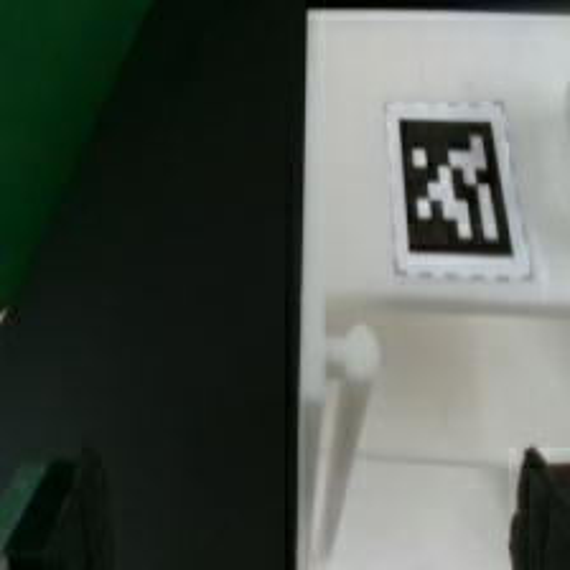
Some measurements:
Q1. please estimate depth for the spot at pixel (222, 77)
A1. 28.5 cm.

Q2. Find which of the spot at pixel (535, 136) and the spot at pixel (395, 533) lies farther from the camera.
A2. The spot at pixel (395, 533).

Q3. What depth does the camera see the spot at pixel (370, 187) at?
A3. 8.3 cm.

